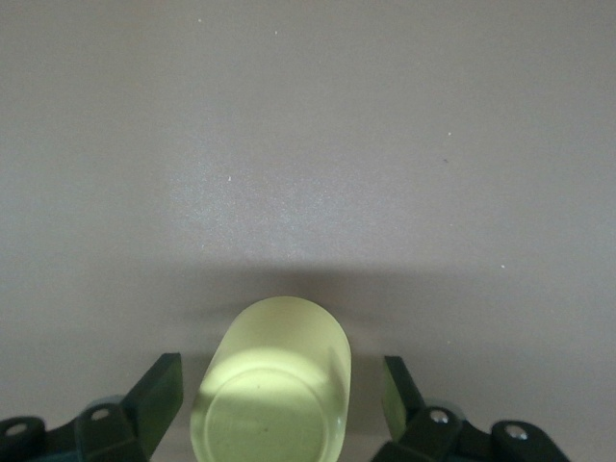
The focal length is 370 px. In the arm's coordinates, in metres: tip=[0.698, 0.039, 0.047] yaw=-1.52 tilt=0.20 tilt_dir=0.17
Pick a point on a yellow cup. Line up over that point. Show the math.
Yellow cup: at (272, 399)
Spot straight below the gripper: (285, 368)
Offset right in the picture ≈ -0.001 m
Offset up in the picture ≈ -0.001 m
Picture right, in the arm's axes = (cos(yaw), sin(yaw)) = (cos(-1.52), sin(-1.52)) = (0.051, -0.999)
Picture up, in the arm's axes = (-sin(yaw), cos(yaw)) = (0.999, 0.051)
Move = offset right * picture right + offset up * picture up = -0.001 * (0.051, -0.999) + (-0.001) * (0.999, 0.051) = (-0.001, 0.001) m
Goal = tip + move = (0.698, 0.039) + (-0.001, 0.001) = (0.697, 0.040) m
Distance to move = sqrt((-0.001)^2 + 0.001^2) = 0.001 m
Lined up before moving (within 0.02 m)? 0.001 < 0.02, so yes
